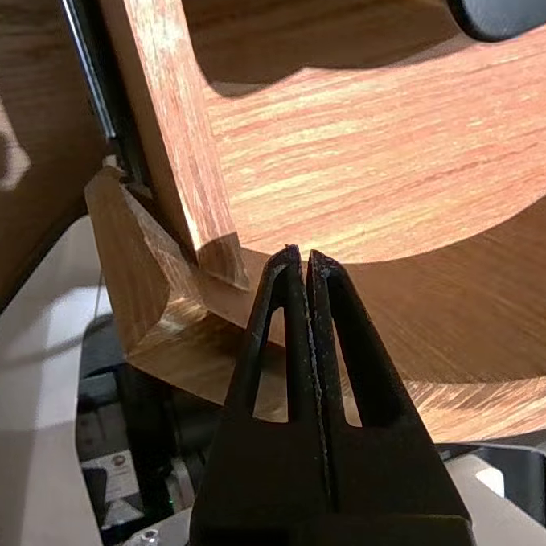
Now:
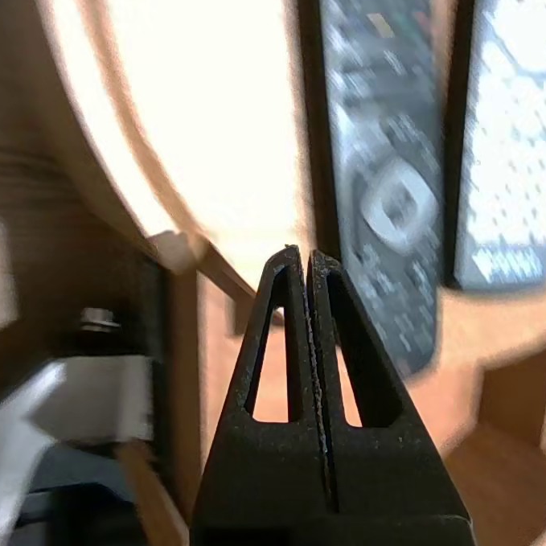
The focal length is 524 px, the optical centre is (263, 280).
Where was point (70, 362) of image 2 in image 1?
[90, 221]
